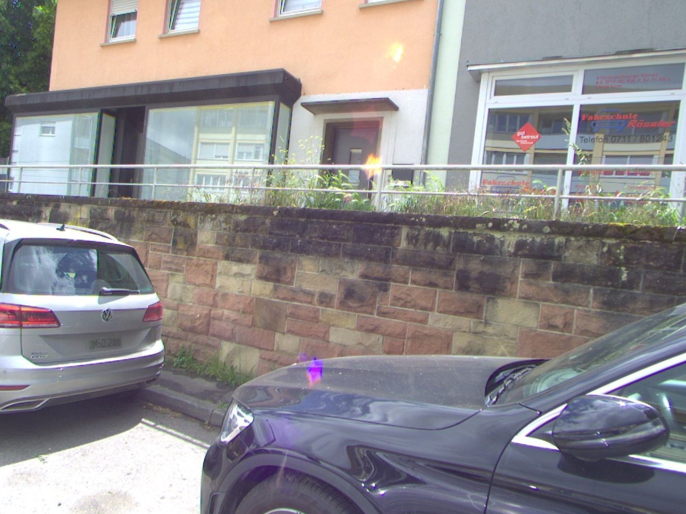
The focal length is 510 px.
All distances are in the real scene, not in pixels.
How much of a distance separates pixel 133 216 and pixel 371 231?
3338 mm

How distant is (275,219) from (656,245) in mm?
3346

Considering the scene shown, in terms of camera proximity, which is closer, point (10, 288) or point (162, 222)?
point (10, 288)

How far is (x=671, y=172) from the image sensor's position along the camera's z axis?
3.84 m

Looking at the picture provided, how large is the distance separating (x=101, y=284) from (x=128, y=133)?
950cm

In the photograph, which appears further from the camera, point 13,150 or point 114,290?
point 13,150

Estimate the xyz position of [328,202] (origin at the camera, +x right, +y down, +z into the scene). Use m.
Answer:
(-0.16, -0.54, 5.35)

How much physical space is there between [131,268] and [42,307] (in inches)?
36.0

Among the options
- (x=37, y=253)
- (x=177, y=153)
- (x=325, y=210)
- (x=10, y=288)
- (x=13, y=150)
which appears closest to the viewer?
(x=10, y=288)

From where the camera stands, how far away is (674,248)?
3.66 meters

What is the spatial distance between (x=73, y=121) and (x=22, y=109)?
201 centimetres

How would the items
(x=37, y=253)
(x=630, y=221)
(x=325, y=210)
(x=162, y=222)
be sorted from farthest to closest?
(x=162, y=222), (x=325, y=210), (x=630, y=221), (x=37, y=253)

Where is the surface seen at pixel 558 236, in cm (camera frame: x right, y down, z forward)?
(165, -15, 403)

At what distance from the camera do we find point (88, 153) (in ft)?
39.1

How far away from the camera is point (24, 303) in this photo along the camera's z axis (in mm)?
3504

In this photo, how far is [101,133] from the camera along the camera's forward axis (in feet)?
38.9

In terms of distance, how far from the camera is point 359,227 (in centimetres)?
483

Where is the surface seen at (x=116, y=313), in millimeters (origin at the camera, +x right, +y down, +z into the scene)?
(-1820, 440, 4030)

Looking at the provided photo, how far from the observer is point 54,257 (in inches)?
146

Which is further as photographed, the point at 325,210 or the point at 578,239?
the point at 325,210

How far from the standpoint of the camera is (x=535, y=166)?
14.2ft

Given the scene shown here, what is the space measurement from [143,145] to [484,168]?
879 cm

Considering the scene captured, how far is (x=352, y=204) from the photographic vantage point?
17.1 feet
